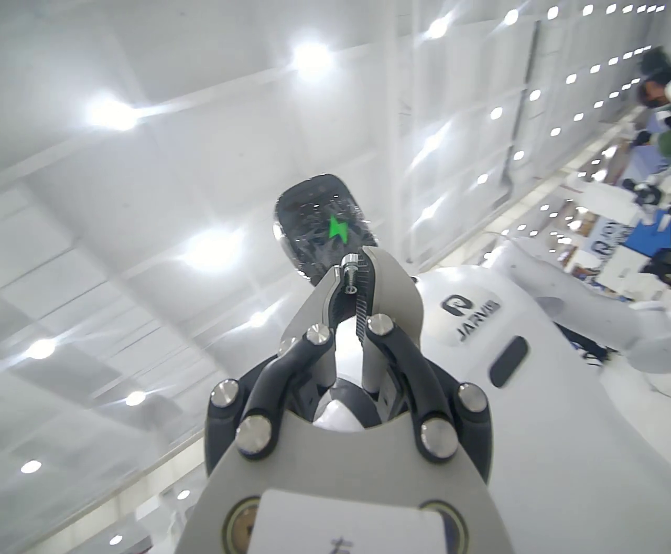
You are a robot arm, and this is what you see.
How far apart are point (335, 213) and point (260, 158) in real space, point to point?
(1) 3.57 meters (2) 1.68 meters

1

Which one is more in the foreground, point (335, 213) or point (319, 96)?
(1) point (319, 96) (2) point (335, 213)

2

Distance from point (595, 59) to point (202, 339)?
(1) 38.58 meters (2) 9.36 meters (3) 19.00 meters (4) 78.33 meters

2

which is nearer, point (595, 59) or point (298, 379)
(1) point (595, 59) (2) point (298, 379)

2

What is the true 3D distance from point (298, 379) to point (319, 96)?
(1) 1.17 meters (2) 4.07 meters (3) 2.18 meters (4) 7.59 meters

2

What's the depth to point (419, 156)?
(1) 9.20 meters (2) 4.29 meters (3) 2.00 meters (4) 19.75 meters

2

